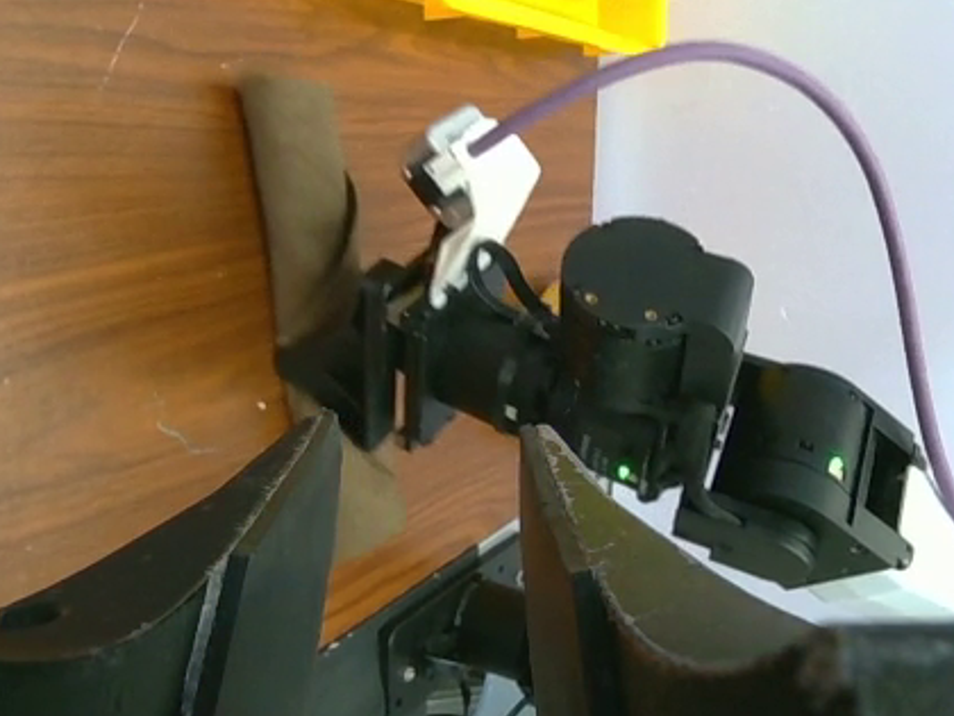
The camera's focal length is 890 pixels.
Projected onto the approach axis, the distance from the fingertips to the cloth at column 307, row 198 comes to 26.9cm.
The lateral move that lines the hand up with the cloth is 7.9cm to the left.
